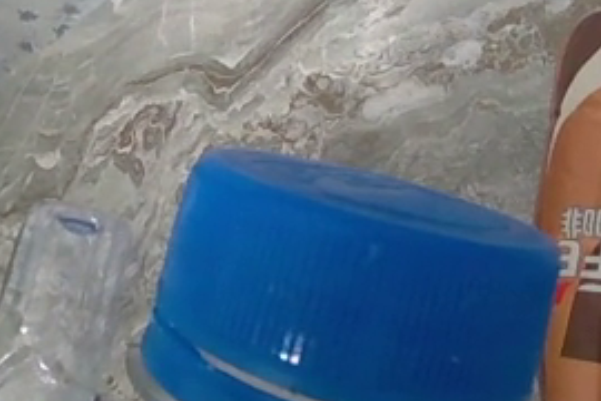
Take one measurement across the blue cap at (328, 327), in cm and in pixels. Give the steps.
Real span ≈ 3.1 cm
Edge pixels: (161, 277), (530, 387)
Apparent span = √((530 - 161)² + (387 - 277)²) = 385 px
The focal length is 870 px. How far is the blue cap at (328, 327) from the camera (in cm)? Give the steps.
Depth = focal length × real span / apparent span = 870 × 3.1 / 385 = 7.0 cm
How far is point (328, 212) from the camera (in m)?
0.065
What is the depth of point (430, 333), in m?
0.064
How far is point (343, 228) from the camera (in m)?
0.064
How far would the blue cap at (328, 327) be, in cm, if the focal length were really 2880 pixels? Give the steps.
Depth = focal length × real span / apparent span = 2880 × 3.1 / 385 = 23.2 cm
